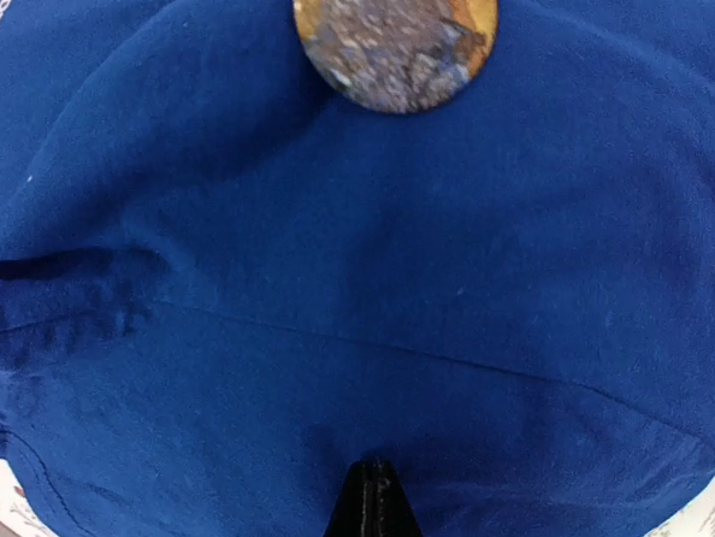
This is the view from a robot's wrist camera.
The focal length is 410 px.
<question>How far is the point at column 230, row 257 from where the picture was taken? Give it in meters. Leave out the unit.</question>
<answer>0.097</answer>
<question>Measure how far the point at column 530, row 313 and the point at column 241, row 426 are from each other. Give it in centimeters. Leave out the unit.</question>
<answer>7.9</answer>
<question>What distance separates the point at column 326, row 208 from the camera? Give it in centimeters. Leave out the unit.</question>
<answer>9.2</answer>
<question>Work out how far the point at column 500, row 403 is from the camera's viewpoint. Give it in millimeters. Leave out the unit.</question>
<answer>92</answer>
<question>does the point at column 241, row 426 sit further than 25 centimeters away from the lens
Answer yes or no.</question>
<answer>no</answer>
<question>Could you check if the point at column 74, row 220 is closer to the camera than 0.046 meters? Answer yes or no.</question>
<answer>no</answer>
